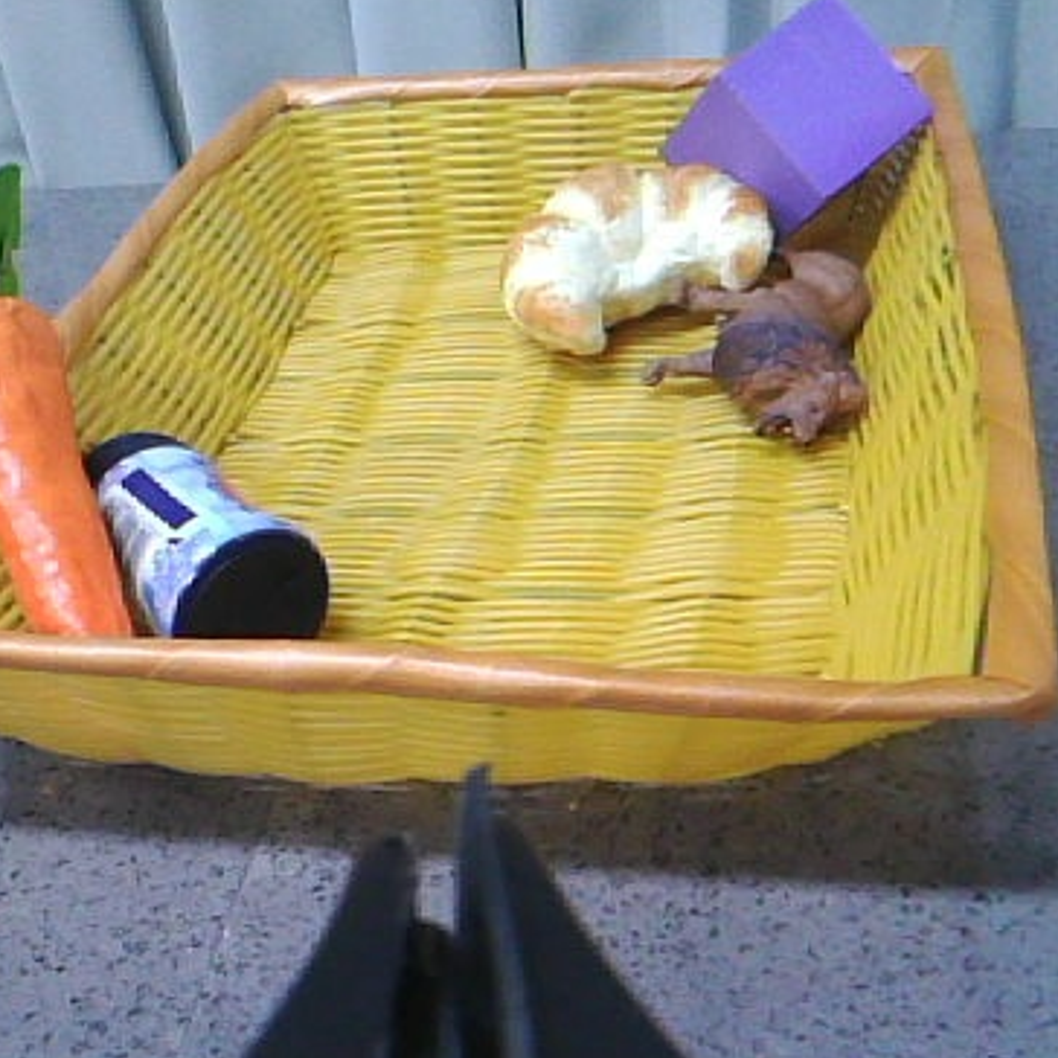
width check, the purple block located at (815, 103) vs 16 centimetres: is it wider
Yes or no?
No
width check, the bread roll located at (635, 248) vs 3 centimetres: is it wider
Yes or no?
Yes
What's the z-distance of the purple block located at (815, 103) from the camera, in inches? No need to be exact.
Roughly 20 inches from the viewpoint.
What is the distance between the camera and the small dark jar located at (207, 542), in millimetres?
Close to 362 millimetres.
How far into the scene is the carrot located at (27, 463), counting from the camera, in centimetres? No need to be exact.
That's 38 centimetres.
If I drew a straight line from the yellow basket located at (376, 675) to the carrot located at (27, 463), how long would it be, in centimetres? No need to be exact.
I get 14 centimetres.
